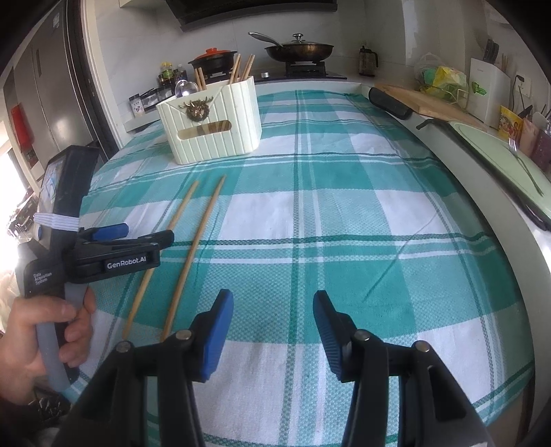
Input: Between the point at [391, 327] and the point at [328, 213], what's the distance?
A) 130 millimetres B) 89 millimetres
Output: A
Input: depth of the point at [328, 213]
A) 429 millimetres B) 215 millimetres C) 108 millimetres D) 54 millimetres
Output: B
Input: Where along the depth axis is the point at [342, 111], counting from the camera?
A) 455 millimetres B) 187 millimetres C) 292 millimetres D) 709 millimetres
Output: A
Input: How far does the point at [250, 287] lie from the point of view of this shot?
A) 170 millimetres B) 92 millimetres C) 314 millimetres
Output: A
Input: Which of the two, the point at [367, 236] or the point at [391, 327], is further from the camera?
A) the point at [367, 236] B) the point at [391, 327]
Output: A
Input: The point at [250, 287] from the point at [332, 392], distance?
A) 104 millimetres B) 52 millimetres C) 206 millimetres
Output: A
Input: What's the depth of the point at [286, 222] in this frame?
A) 63 millimetres B) 215 millimetres C) 116 millimetres
Output: B
Input: i need the depth for the point at [332, 392]
A) 170 millimetres B) 106 millimetres C) 66 millimetres D) 41 millimetres
Output: B
